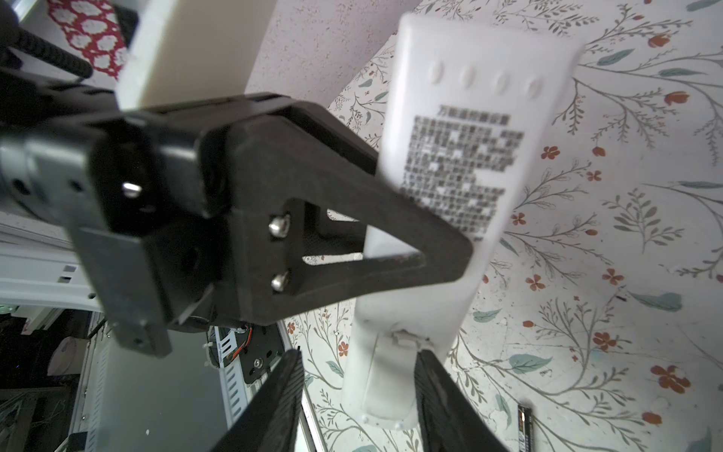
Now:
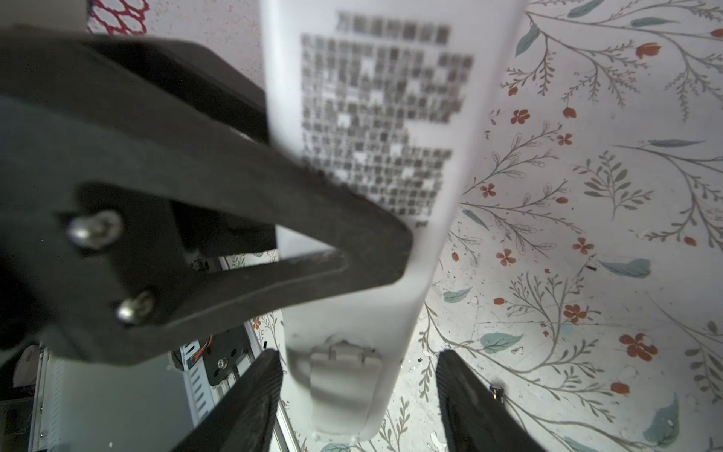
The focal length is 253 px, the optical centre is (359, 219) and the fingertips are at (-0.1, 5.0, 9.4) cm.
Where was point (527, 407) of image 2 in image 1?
[556, 429]
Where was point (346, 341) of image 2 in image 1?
[405, 330]
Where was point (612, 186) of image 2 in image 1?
[642, 222]
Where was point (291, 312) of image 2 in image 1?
[367, 299]
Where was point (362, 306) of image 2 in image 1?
[424, 298]
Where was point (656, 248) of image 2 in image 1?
[688, 283]
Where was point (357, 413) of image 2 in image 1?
[405, 399]
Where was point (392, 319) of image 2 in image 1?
[447, 313]
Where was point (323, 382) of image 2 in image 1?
[383, 363]
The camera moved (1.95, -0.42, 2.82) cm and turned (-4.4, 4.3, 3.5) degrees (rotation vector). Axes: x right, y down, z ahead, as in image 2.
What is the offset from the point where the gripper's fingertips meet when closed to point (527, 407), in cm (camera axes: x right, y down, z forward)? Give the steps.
In image 1: (556, 429)
Lens distortion: small
Corrected for the turn = (556, 429) rotated by (4.4, -4.3, -3.5) degrees = (528, 378)
Disparity in y = 378 - 407 = -29 px
Pixels from centre = 378 - 219 = 159 px
Depth = (focal length * move down - pixels from centre * move ahead) / disparity = (253 * (-0.42) - 159 * 2.82) / (-29) = (-106.26 - 448.38) / (-29) = -554.64 / (-29) = 19.1 cm
Right of the camera: about 12.8 cm
Down from the camera: about 13.4 cm
Offset = (right, down, depth) - fingertips = (12.8, 13.4, 19.1) - (-0.1, 5.0, 9.4) = (12.9, 8.4, 9.7) cm
Between the fingers? no
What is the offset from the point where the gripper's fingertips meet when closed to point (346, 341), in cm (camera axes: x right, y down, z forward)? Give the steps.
In image 1: (405, 330)
Lens distortion: small
Corrected for the turn = (405, 330) rotated by (4.4, -4.3, -3.5) degrees = (390, 304)
Disparity in x = 390 - 346 = 44 px
Pixels from centre = 390 - 359 = 31 px
Depth = (focal length * move right - pixels from centre * move ahead) / disparity = (253 * 1.95 - 31 * 2.82) / 44 = (493.35 - 87.42) / 44 = 405.93 / 44 = 9.2 cm
Right of the camera: about -0.5 cm
Down from the camera: about 4.2 cm
Offset = (right, down, depth) - fingertips = (-0.5, 4.2, 9.2) - (-0.1, 5.0, 9.4) = (-0.4, -0.8, -0.2) cm
Between the fingers? yes
